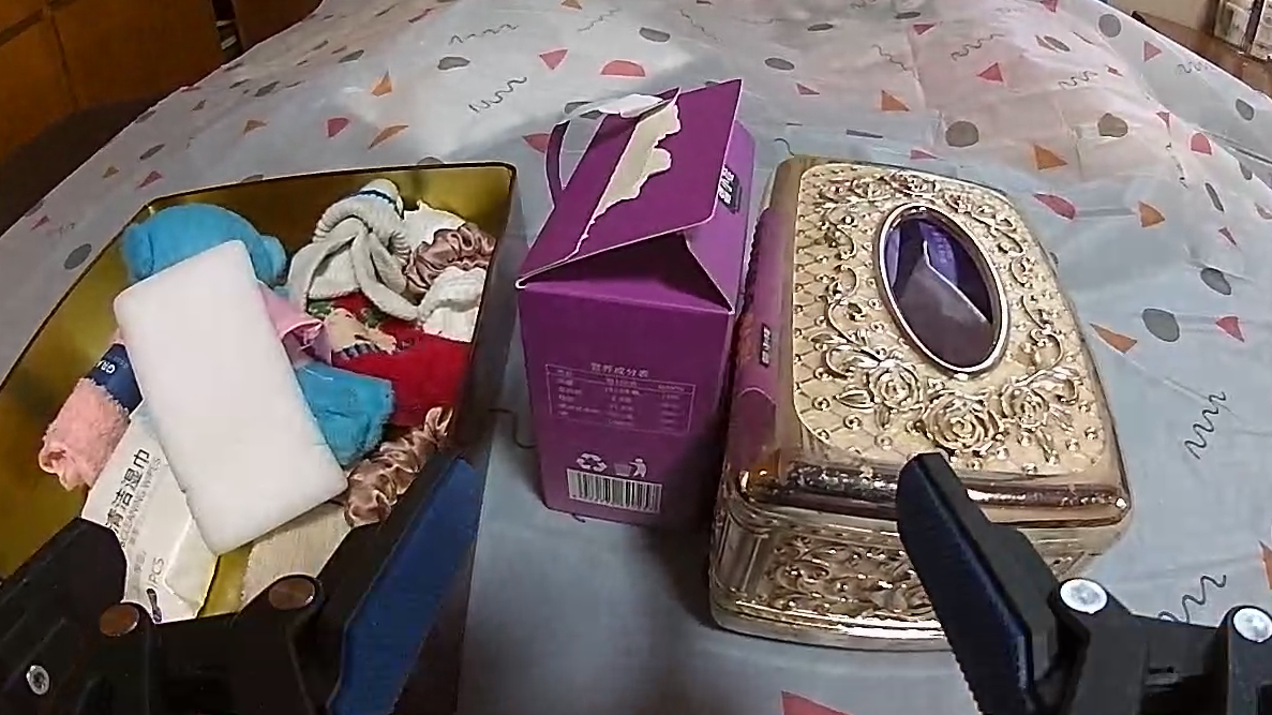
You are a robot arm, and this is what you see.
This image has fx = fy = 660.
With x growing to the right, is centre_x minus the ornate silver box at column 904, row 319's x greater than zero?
No
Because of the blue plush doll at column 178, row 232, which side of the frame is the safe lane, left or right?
Right
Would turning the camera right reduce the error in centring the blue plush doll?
No
